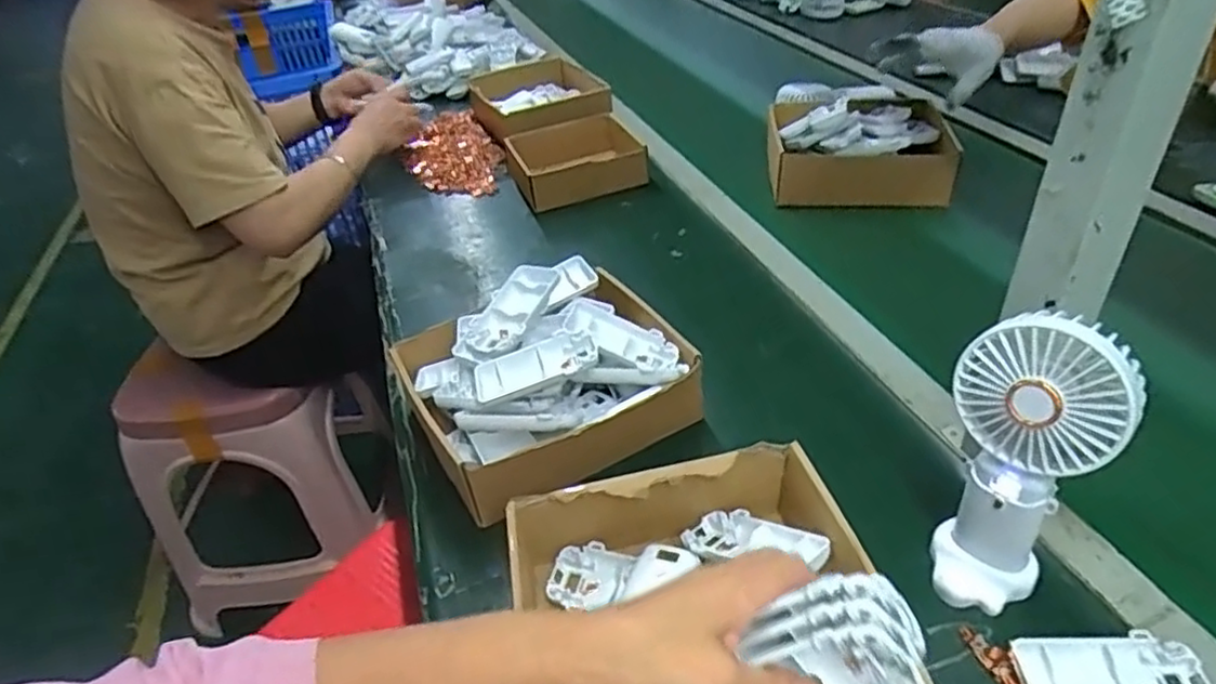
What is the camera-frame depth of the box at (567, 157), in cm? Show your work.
Edge pixels: (513, 179), (644, 145)
Actual size parallel to the image plane ≈ 18.4 cm
Size in pixels = sqrt((644 - 513)^2 + (179 - 145)^2) = 135 px
Focal length ≈ 730 px
Depth = focal length * actual size / size in pixels = 730 * 18.4 / 135 = 99.5 cm
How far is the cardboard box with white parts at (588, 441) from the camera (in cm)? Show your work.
Edge pixels: (437, 461), (685, 338)
Actual size parallel to the image plane ≈ 23.2 cm
Size in pixels = sqrt((685 - 437)^2 + (461 - 338)^2) = 277 px
Depth = focal length * actual size / size in pixels = 730 * 23.2 / 277 = 61.1 cm
